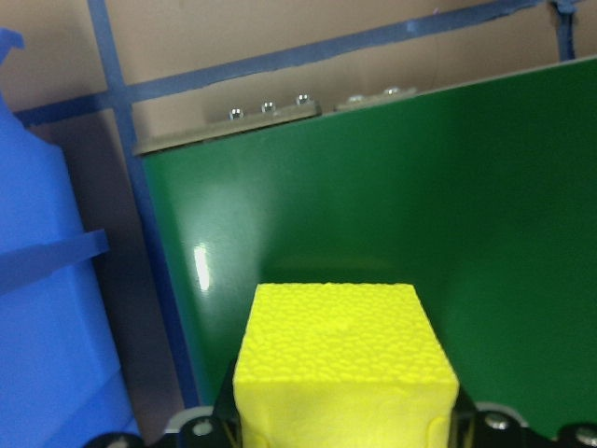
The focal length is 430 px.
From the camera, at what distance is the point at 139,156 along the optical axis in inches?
7.00

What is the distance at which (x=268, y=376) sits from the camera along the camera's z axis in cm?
11.9

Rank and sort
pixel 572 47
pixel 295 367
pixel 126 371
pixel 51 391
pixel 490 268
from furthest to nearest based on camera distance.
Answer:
pixel 126 371, pixel 572 47, pixel 51 391, pixel 490 268, pixel 295 367

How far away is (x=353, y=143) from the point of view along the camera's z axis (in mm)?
170

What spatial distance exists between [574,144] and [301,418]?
0.142m

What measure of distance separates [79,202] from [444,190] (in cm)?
20.7

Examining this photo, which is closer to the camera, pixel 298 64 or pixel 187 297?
pixel 187 297

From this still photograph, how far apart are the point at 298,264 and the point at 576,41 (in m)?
0.187

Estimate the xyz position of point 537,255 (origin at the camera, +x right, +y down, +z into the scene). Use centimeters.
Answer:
(9.3, 1.2, 17.1)

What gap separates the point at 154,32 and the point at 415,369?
220mm

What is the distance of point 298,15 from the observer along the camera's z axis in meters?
0.232

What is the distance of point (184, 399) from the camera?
0.882 ft

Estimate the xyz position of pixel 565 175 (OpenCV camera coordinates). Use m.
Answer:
(0.102, -0.019, 0.167)

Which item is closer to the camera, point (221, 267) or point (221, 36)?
point (221, 267)

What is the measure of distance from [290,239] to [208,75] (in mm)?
119

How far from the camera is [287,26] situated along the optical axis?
23.3 centimetres

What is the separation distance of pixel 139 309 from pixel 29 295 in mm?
74

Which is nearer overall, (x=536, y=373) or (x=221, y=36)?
(x=536, y=373)

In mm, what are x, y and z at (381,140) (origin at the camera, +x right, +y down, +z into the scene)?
(31, -33, 170)

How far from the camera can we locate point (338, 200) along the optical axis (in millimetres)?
174

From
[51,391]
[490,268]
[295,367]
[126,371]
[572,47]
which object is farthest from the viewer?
[126,371]

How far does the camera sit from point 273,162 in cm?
17.3

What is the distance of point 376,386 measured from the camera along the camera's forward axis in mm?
117
